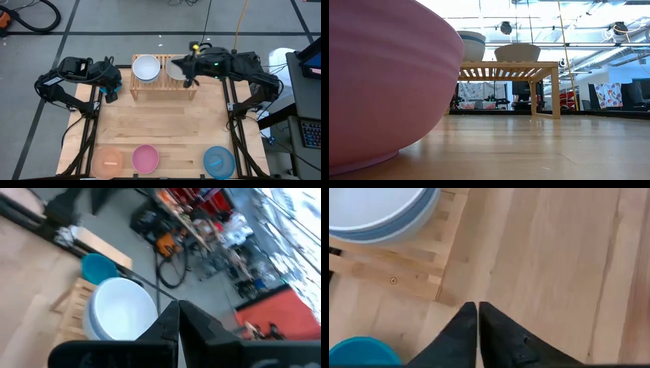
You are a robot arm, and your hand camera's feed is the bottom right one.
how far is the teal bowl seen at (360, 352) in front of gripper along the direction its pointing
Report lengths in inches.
9.5

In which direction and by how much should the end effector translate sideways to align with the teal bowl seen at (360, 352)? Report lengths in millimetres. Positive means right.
-176

